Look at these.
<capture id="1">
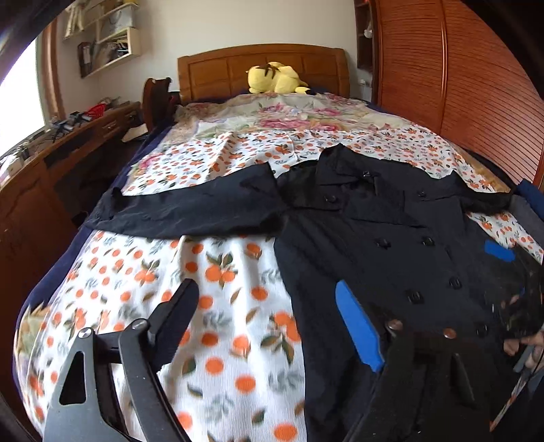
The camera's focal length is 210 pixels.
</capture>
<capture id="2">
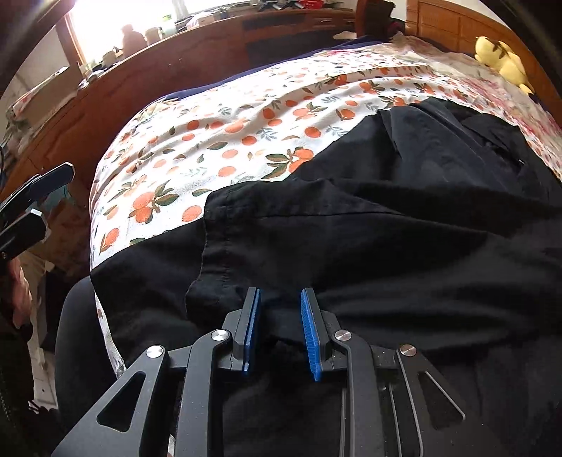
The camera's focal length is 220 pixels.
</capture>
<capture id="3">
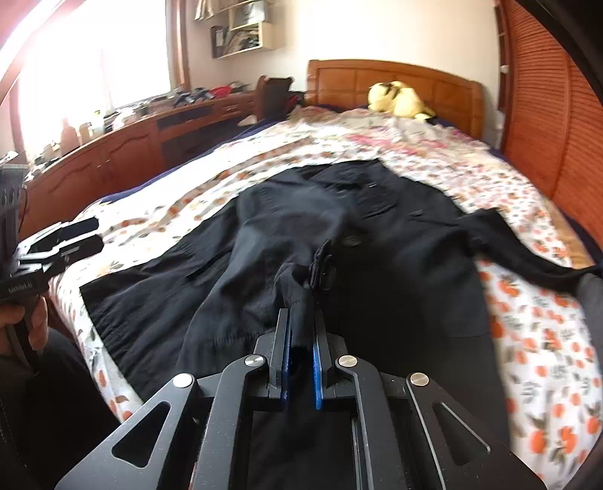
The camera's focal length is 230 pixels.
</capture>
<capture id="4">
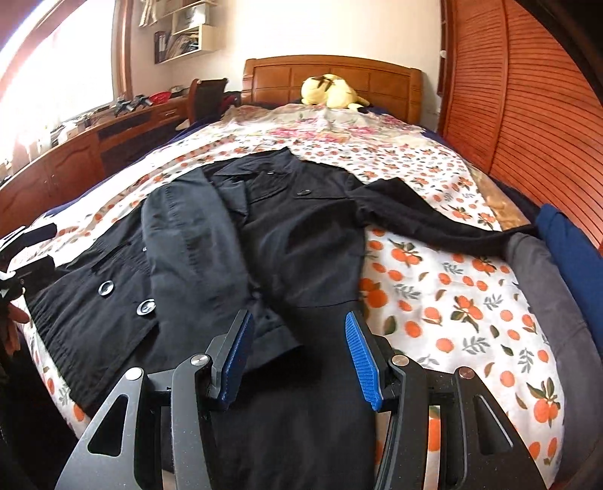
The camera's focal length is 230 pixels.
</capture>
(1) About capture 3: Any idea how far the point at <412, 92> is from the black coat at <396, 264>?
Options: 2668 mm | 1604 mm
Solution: 1604 mm
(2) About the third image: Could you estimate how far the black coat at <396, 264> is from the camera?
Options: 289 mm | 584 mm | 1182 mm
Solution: 289 mm
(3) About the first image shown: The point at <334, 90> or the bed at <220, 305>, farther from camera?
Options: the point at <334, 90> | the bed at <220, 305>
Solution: the point at <334, 90>
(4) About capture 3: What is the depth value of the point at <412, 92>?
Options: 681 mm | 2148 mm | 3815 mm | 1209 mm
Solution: 1209 mm
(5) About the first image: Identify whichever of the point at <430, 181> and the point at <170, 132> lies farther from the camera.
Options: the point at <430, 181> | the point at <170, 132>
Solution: the point at <170, 132>
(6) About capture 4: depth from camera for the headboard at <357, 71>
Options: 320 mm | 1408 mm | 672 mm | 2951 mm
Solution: 1408 mm
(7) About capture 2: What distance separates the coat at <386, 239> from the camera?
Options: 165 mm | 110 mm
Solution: 110 mm
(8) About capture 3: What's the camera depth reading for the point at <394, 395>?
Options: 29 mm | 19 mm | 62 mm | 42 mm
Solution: 62 mm
